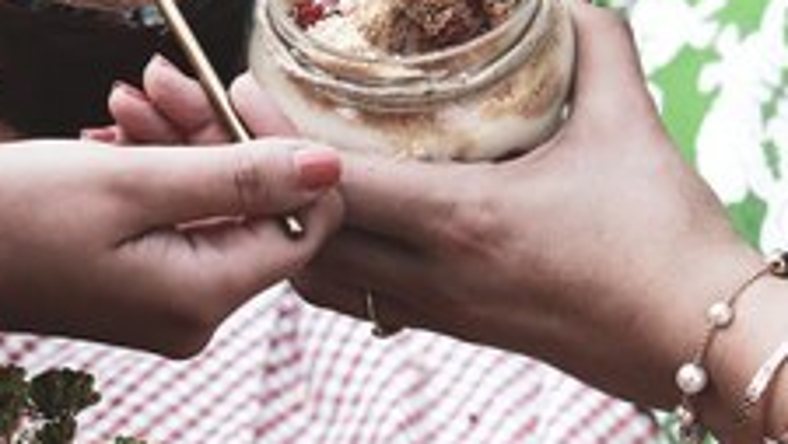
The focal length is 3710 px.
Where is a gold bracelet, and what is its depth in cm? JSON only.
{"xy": [716, 323], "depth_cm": 98.4}
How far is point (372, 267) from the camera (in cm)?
100.0
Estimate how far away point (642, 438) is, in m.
1.27
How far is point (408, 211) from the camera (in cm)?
96.7
